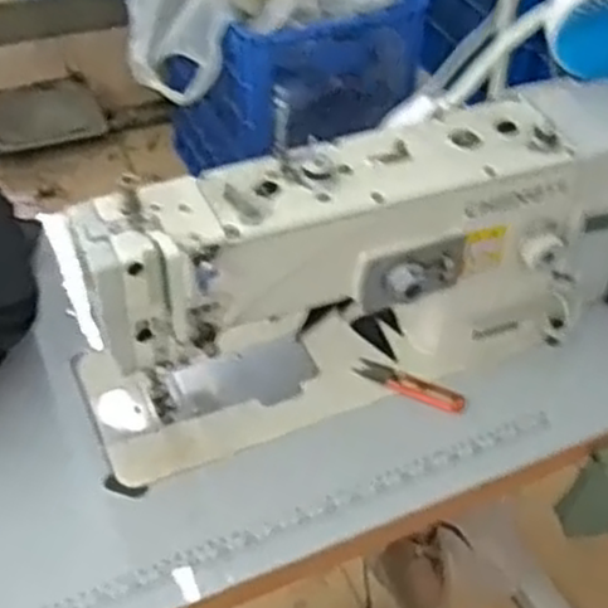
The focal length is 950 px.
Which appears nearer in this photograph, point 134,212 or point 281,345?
point 134,212

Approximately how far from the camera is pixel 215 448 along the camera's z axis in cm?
90.5

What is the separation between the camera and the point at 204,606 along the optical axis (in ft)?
2.670

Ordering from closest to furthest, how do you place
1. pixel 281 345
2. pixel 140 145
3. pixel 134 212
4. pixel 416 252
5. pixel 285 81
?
pixel 134 212 → pixel 416 252 → pixel 281 345 → pixel 285 81 → pixel 140 145

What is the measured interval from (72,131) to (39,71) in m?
0.263

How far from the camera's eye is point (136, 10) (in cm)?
195.8

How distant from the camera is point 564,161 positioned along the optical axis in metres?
0.847

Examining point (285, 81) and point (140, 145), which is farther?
point (140, 145)

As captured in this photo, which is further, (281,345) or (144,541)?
(281,345)

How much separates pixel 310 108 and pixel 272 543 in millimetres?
1199

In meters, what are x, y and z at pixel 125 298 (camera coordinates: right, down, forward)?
(-0.142, -0.004, 0.777)

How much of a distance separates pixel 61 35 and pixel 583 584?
1935 millimetres

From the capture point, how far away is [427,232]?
0.851m

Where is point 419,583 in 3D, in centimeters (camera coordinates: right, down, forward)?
(12.9, 30.9, 105.7)

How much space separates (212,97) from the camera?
6.216ft

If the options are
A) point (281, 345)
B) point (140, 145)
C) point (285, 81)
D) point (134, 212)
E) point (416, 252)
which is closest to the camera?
point (134, 212)

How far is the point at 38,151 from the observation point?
2.461 m

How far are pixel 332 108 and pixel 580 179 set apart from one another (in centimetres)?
106.7

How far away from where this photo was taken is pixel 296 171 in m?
0.827

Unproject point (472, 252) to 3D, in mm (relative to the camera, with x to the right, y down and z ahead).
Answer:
(161, -49, 901)

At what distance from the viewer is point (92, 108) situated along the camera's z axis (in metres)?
2.494

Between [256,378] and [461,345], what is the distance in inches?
8.39

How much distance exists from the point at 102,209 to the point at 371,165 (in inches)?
9.11
